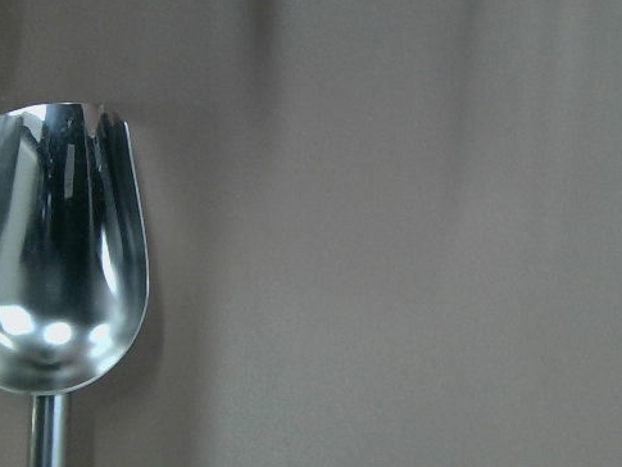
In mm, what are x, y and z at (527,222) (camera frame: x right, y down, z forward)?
(121, -6, 332)

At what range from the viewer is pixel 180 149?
32.6 centimetres

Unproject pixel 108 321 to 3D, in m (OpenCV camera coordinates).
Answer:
(-0.103, 0.045, 0.302)

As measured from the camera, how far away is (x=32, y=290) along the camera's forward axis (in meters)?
0.298

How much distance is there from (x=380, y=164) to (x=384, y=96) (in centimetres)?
3.7

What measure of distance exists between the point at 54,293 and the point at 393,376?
0.613 feet

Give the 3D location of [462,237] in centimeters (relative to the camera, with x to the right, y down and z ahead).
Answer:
(8.5, 0.3, 33.2)

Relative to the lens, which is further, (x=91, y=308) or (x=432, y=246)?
(x=432, y=246)

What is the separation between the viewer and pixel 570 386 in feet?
1.113

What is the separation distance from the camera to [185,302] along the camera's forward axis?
0.332 metres

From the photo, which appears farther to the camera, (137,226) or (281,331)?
(281,331)

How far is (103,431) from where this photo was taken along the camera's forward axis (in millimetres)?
336

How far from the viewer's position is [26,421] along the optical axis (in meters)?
0.335

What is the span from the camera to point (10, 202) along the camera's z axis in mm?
299

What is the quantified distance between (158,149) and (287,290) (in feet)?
0.346

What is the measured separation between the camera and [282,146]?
326mm

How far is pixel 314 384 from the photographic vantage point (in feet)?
1.104

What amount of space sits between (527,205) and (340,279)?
0.112 meters

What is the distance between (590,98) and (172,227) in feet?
0.796

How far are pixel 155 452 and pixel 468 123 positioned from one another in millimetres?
255
